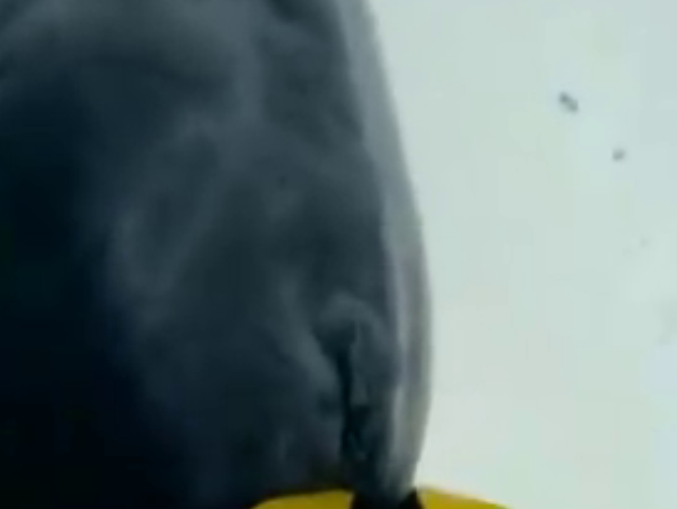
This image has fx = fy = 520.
Input: The surface at x=269, y=455 from the glossy white tabletop at x=586, y=3, distance?
Output: I'd say 27.3 cm.
Input: The surface at x=216, y=299 from the surface at x=618, y=26, distance?
Output: I'd say 27.3 cm.
Input: The surface at x=561, y=6 from the surface at x=6, y=83, distance?
Output: I'd say 24.7 cm.
Input: The surface at x=68, y=65 from the surface at x=522, y=316, distance?
Output: I'd say 15.5 cm.
Input: What's the camera depth reading for the glossy white tabletop at x=586, y=3?
Output: I'd say 24.4 cm.
Input: depth from camera for the surface at x=561, y=6
Output: Its depth is about 23.1 cm.
Input: Who's closer to the camera, the surface at x=6, y=83 or the surface at x=522, y=316?
Output: The surface at x=6, y=83 is closest.
